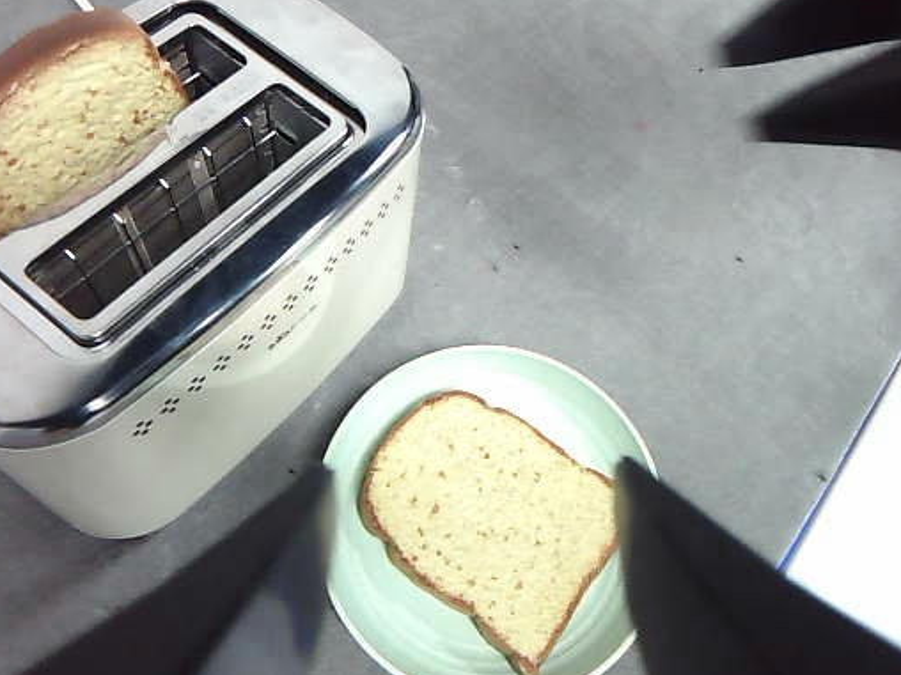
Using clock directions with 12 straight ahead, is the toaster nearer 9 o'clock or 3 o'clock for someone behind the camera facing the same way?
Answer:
9 o'clock
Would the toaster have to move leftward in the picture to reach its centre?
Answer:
no
